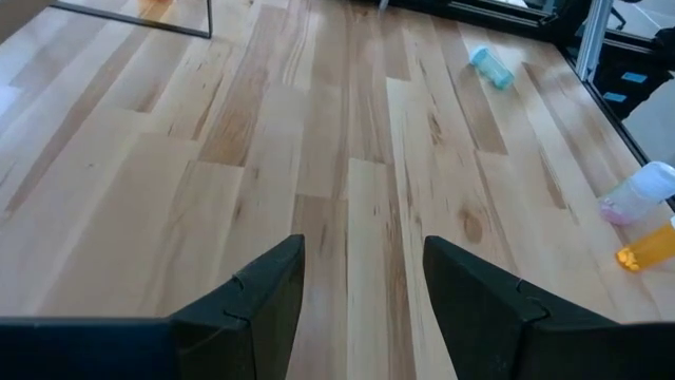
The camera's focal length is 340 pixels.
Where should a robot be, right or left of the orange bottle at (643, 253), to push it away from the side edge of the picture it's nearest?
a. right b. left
a.
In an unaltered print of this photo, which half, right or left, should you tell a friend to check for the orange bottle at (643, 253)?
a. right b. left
a.
